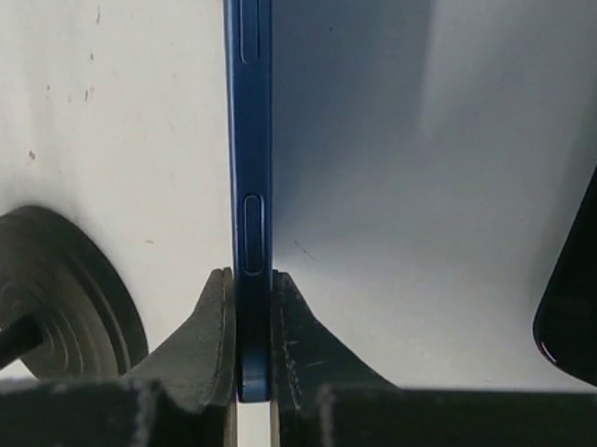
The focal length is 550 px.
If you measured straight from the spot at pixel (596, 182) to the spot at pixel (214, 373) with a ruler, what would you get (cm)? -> Roughly 8.9 cm in a straight line.
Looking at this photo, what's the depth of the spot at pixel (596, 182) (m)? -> Depth: 0.118 m.
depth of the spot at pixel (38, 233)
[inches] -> 9.4 in from the camera.
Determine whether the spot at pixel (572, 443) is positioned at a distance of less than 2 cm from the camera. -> no
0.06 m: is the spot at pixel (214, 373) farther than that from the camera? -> yes
